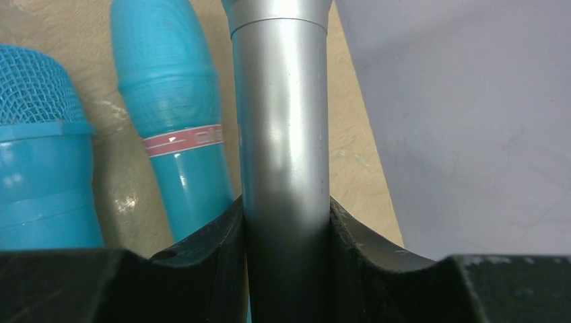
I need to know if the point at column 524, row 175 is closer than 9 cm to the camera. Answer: no
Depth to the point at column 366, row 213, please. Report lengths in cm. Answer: Roughly 21.3 cm from the viewpoint.
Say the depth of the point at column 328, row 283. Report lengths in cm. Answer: About 10.6 cm from the camera.
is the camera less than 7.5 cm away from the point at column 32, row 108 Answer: no
